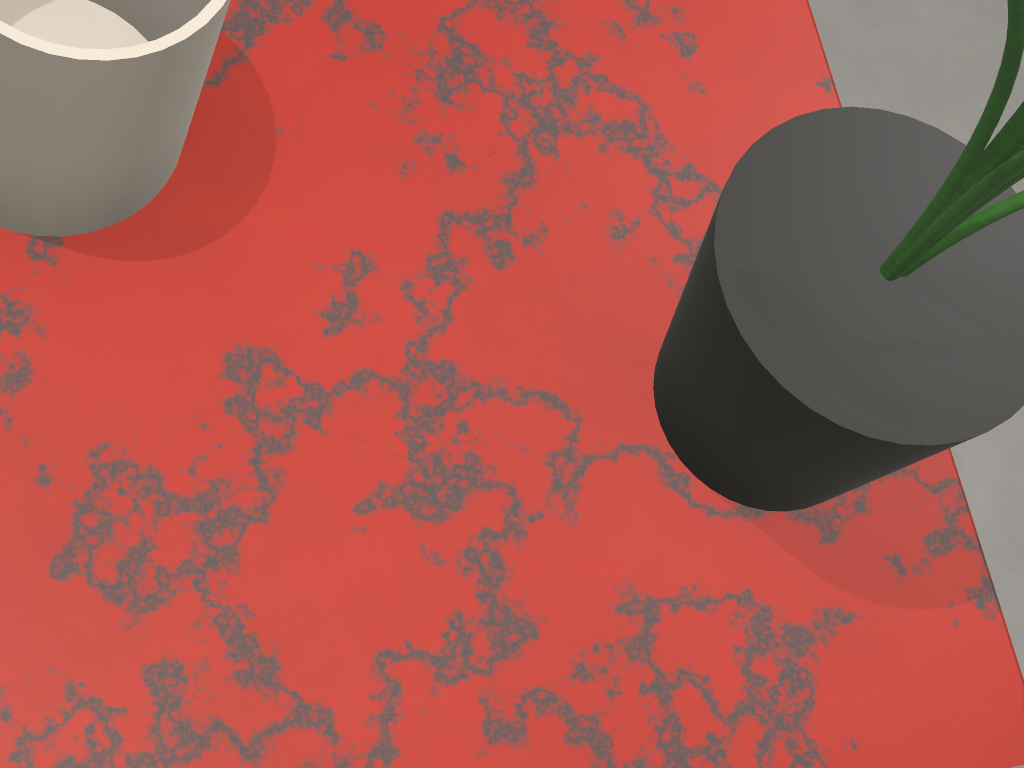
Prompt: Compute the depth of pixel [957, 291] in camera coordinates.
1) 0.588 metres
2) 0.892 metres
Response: 1

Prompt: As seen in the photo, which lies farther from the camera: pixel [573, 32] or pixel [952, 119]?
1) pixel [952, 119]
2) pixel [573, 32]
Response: 1

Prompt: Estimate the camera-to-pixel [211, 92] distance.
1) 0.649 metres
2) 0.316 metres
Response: 1

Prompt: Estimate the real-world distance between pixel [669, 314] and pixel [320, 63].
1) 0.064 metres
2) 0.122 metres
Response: 2

